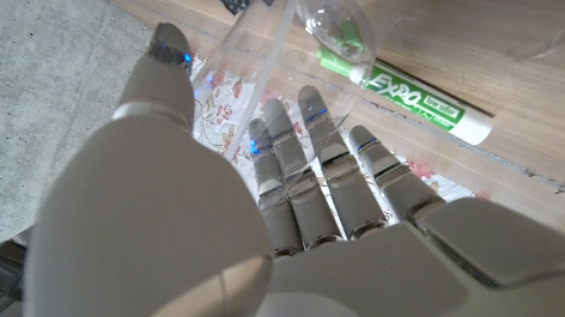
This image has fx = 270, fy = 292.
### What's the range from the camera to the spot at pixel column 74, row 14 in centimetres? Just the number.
63.5

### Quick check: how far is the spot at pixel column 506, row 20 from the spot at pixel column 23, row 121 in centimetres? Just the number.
89.2

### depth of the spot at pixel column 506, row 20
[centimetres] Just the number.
10.4

